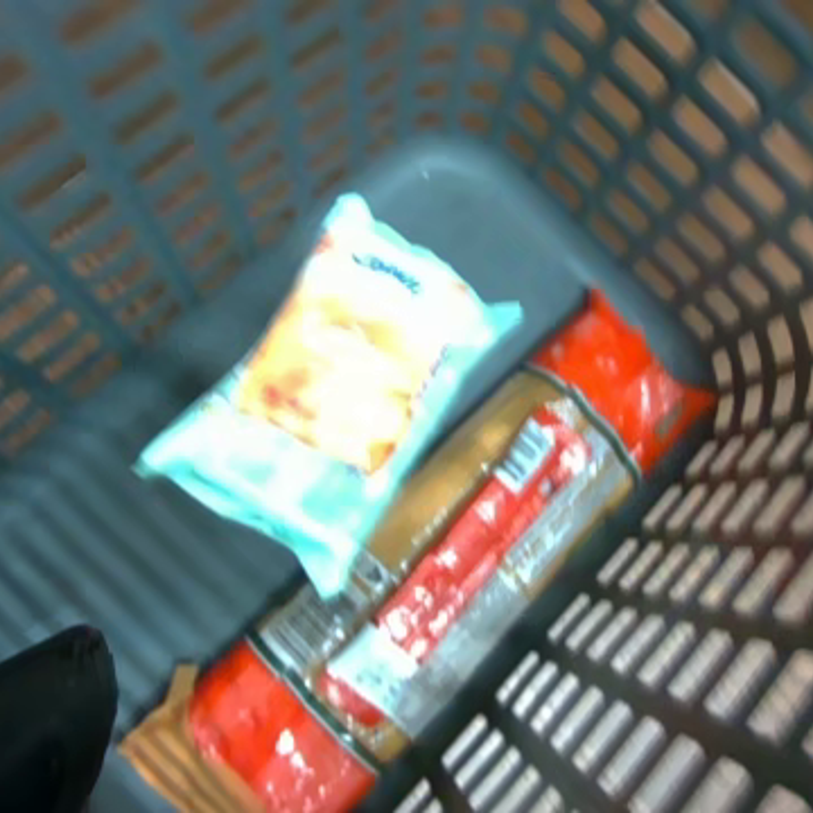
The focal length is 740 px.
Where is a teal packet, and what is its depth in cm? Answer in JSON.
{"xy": [290, 450], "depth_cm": 24.7}
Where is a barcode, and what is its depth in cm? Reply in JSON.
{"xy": [531, 448], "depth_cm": 34.0}
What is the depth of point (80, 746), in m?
0.089
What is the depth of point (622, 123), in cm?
32.4
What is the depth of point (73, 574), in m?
0.330
